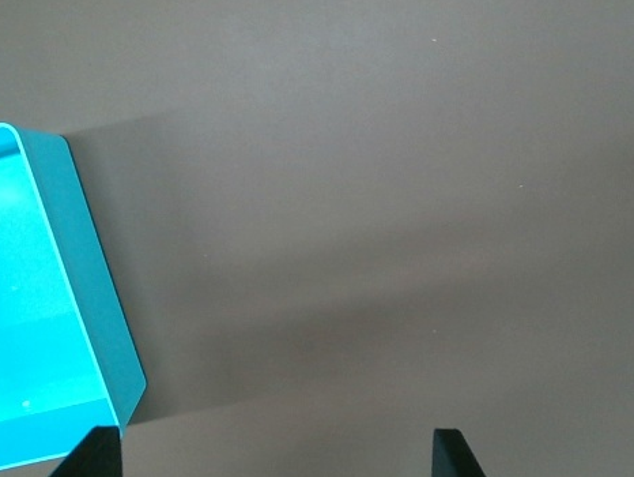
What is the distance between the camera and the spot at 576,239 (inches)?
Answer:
22.1 in
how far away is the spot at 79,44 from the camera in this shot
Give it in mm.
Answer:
535 mm
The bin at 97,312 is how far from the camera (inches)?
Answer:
20.6 in
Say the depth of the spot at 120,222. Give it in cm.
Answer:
57.1 cm
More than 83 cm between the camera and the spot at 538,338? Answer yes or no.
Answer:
No
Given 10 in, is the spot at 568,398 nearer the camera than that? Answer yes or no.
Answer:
No
